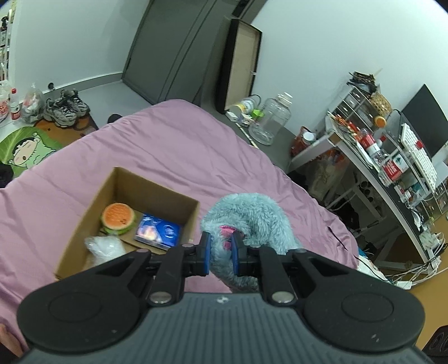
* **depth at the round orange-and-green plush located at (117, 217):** 29.9 cm
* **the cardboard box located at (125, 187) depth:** 32.1 cm
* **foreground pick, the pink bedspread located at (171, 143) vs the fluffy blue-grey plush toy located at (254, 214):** the fluffy blue-grey plush toy
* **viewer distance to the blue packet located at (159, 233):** 32.7 cm
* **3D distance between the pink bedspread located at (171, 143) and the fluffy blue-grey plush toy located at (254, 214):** 41.0 cm
